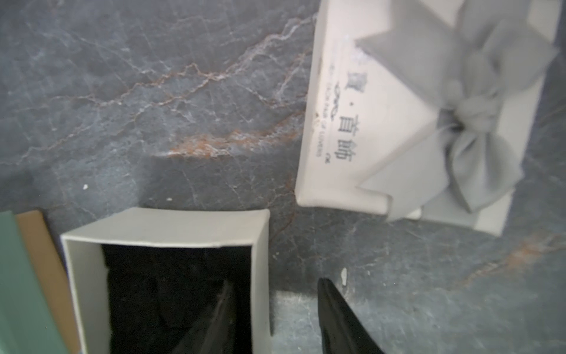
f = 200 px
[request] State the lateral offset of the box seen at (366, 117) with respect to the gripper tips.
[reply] Close to 3.0 cm right.
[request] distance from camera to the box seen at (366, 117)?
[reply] Close to 6.8 cm.
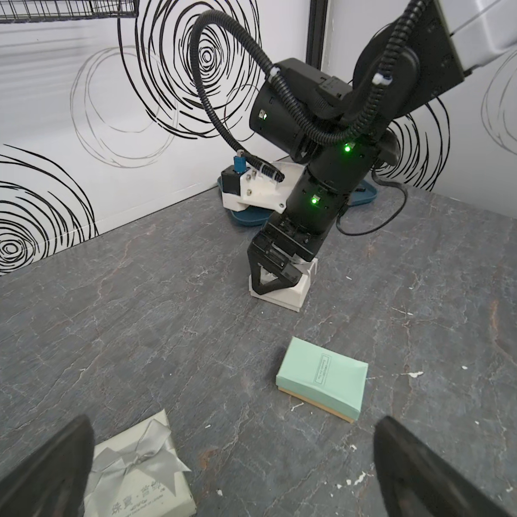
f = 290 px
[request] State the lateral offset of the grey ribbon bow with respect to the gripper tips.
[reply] Close to 7.0 cm left.
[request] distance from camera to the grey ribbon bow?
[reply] Close to 23.1 cm.
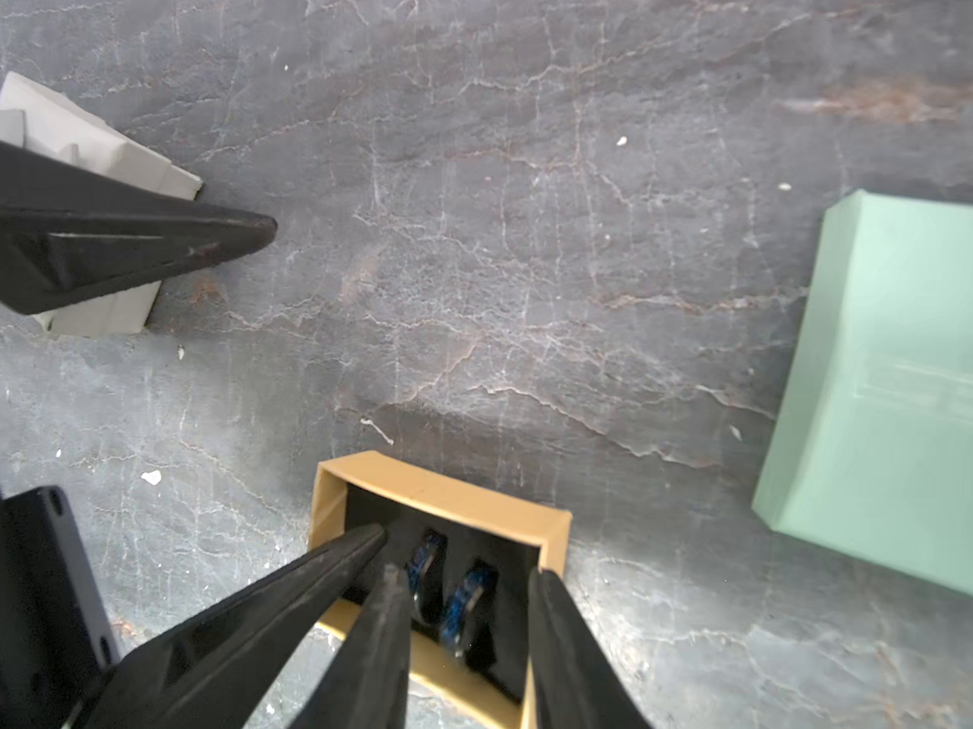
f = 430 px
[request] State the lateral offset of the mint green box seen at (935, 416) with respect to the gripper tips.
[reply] Close to 10.5 cm right.
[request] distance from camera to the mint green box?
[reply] Close to 9.8 cm.
